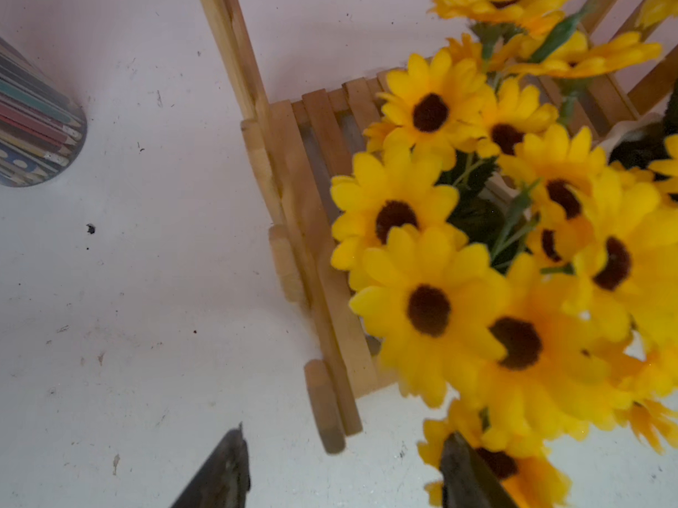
Q1. Give me the depth of the spot at <427, 413>. Use centimeters. Format: JSON
A1. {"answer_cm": 24.6}

Q2. Camera distance of the spot at <25, 307> (centimeters)? Format: JSON
A2. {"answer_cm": 26.2}

Q3. What distance is the spot at <373, 462> from the camera at (centimeters)? Format: JSON
A3. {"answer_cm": 23.9}

